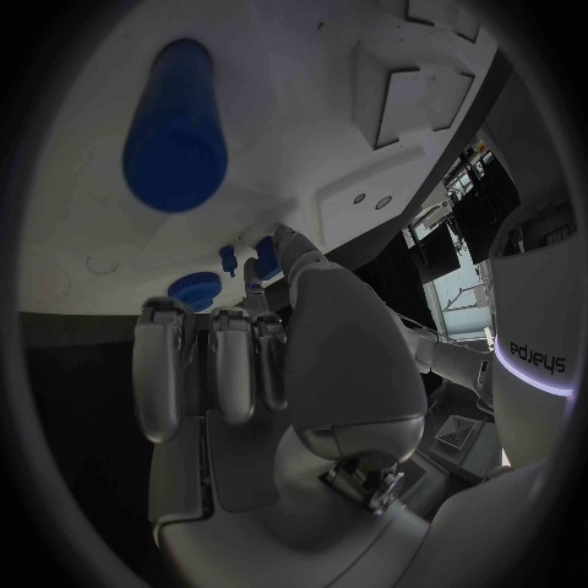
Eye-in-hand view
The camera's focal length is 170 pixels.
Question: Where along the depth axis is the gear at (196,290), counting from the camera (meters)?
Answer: 0.148 m.

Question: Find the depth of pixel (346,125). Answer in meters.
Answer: 0.072 m.

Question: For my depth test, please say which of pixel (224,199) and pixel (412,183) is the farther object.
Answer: Pixel (412,183).

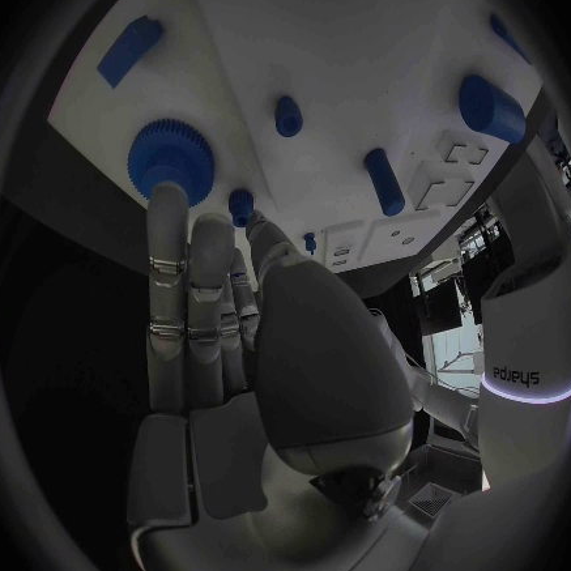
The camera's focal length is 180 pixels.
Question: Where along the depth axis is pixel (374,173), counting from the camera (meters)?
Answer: 0.101 m.

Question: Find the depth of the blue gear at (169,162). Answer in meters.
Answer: 0.080 m.

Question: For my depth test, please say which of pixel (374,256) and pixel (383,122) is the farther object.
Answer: Pixel (374,256).

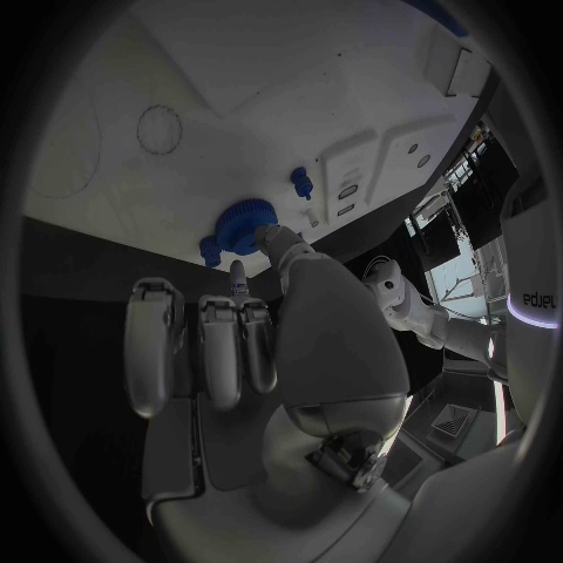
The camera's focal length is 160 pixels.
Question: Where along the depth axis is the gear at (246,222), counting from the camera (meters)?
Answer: 0.127 m.

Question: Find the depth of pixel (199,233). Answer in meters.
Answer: 0.132 m.

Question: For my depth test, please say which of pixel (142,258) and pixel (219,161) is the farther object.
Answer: Pixel (142,258).

